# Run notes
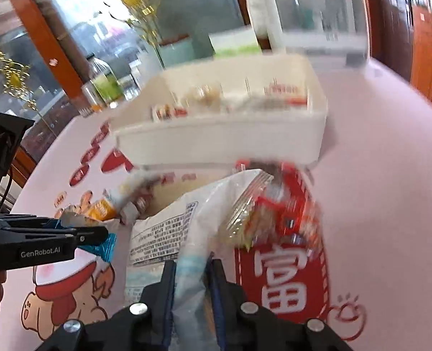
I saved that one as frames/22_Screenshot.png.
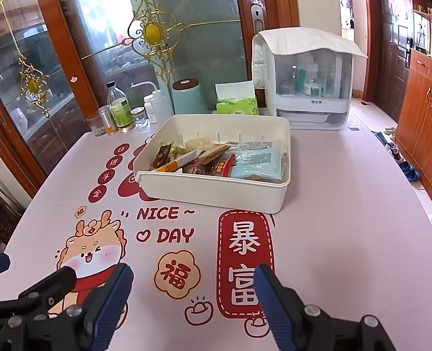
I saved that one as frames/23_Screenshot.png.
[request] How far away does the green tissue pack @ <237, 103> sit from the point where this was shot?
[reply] 641 mm
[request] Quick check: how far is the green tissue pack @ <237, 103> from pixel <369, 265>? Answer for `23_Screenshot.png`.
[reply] 542 mm
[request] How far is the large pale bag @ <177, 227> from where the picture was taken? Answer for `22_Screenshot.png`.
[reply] 127 mm
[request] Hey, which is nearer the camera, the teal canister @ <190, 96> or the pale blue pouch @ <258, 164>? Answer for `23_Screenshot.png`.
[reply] the pale blue pouch
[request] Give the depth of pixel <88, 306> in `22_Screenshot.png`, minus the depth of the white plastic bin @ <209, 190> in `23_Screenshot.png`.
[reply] -195 mm
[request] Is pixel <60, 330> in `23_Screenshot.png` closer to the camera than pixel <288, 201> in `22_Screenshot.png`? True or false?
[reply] true
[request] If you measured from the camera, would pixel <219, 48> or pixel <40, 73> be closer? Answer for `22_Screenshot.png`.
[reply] pixel <219, 48>
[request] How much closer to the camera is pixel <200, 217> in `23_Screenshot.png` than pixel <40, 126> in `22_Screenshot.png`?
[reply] 531 mm
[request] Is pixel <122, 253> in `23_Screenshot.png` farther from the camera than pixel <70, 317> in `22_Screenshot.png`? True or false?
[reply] true
